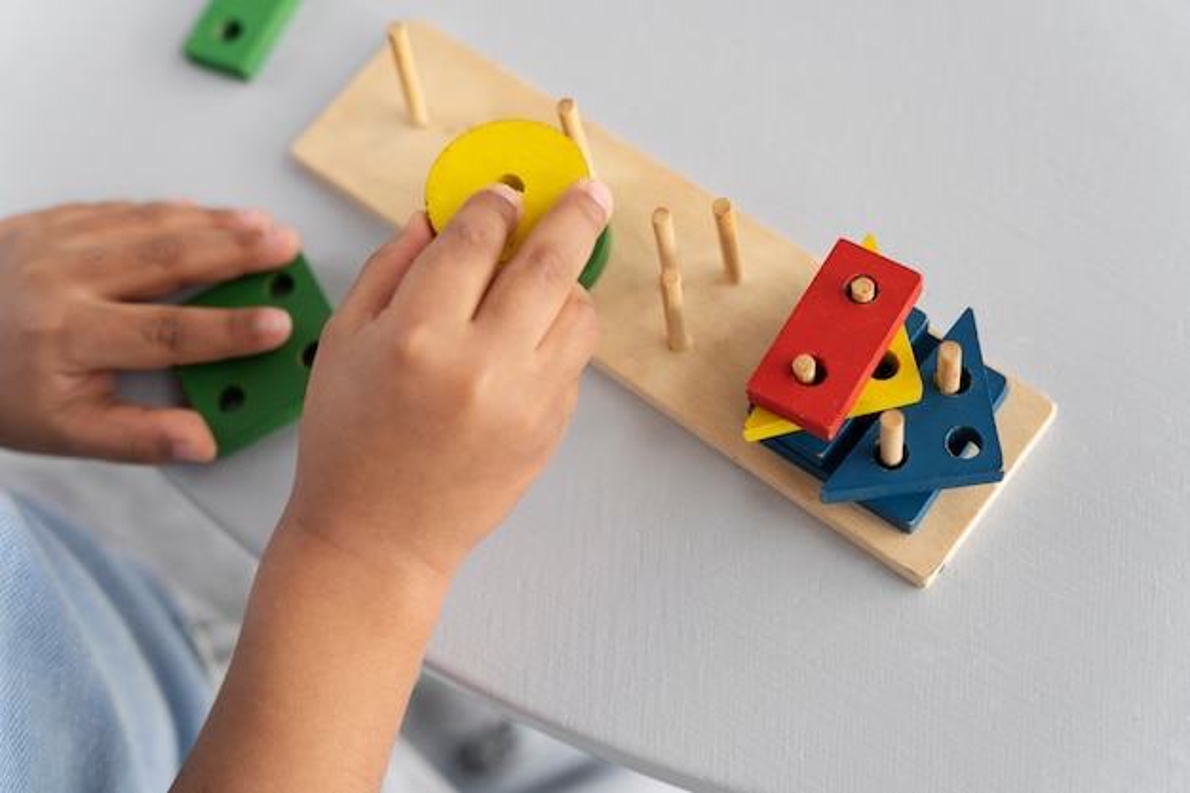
Measured along its longest side, the larger of the green wooden shape at x=267, y=373 and the educational wooden toy at x=630, y=280 is the educational wooden toy.
To grasp the educational wooden toy at x=630, y=280, the gripper must open about 6.7 centimeters.
Width-wise, the red shape with holes at x=835, y=339 comes in at 3.1 centimeters.
In reality, the green wooden shape at x=267, y=373 is 5.0 centimeters wide.
